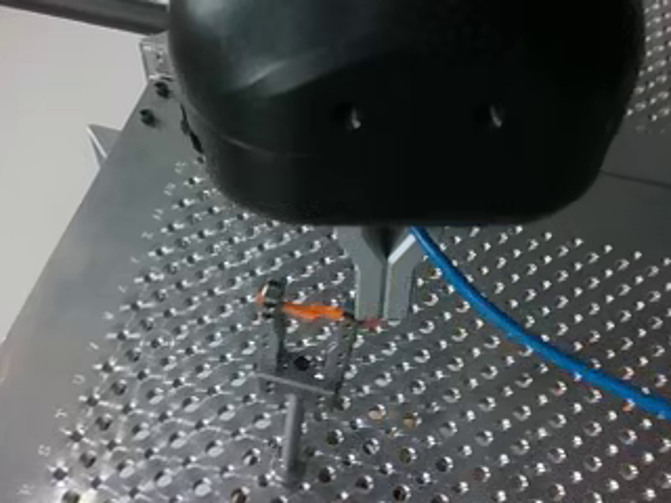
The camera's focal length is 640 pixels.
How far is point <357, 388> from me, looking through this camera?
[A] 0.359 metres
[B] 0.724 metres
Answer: [A] 0.359 metres
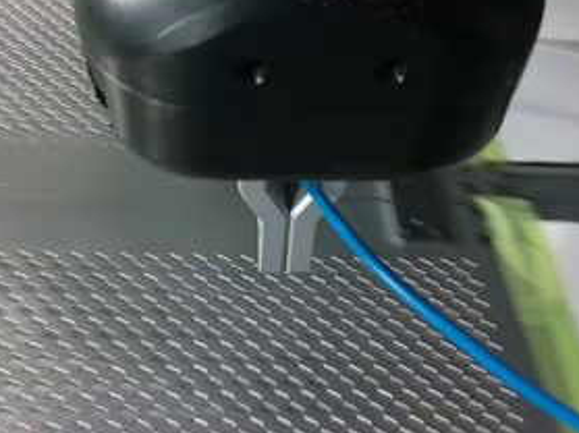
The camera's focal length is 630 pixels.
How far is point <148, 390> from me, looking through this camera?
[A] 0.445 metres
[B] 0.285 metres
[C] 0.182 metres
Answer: [A] 0.445 metres
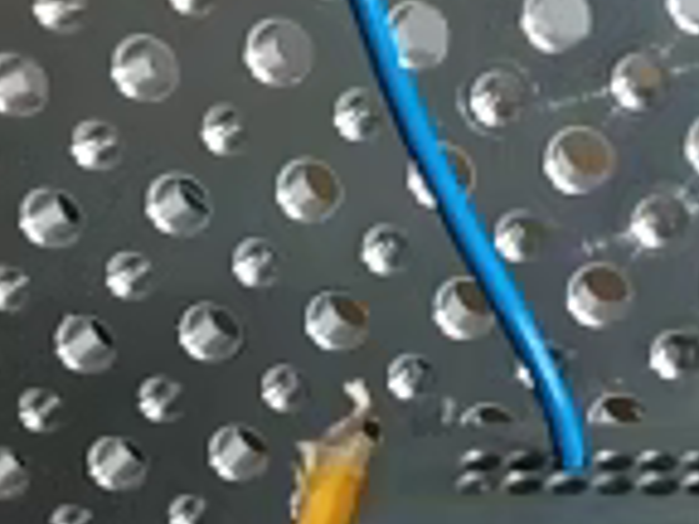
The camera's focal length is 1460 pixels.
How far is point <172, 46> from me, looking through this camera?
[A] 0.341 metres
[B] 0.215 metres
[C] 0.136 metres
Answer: [B] 0.215 metres
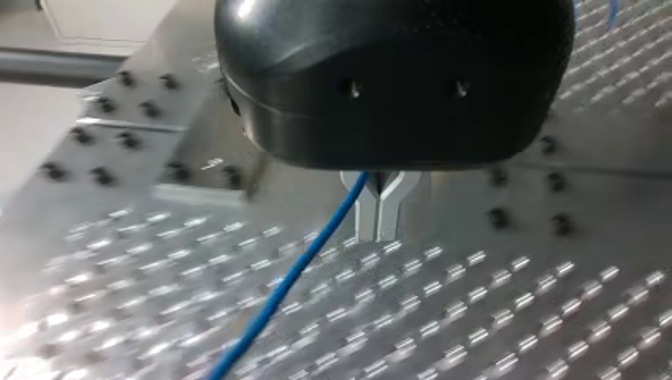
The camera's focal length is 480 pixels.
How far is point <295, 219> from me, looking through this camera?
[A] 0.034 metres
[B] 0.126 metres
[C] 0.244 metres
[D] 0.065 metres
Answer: [C] 0.244 metres
